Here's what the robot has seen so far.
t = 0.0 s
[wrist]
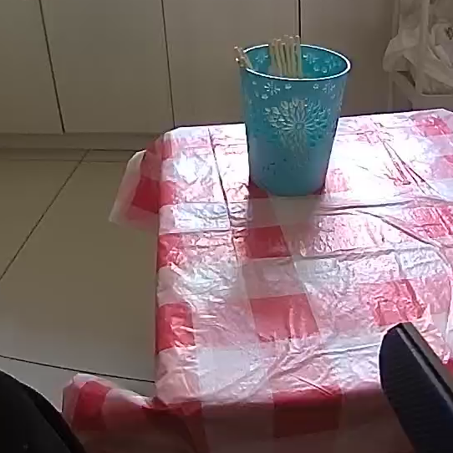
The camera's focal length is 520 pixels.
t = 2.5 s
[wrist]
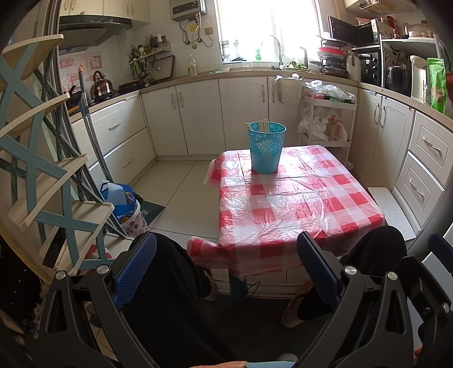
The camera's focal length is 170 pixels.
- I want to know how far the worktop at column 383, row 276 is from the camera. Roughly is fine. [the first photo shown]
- 49 cm from the camera.
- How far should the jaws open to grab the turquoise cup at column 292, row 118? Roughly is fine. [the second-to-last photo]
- The turquoise cup at column 292, row 118: about 12 cm.
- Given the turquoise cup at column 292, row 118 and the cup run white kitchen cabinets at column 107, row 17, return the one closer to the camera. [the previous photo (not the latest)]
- That would be the turquoise cup.
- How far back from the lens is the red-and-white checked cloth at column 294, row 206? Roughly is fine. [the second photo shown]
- Depth: 46 cm.
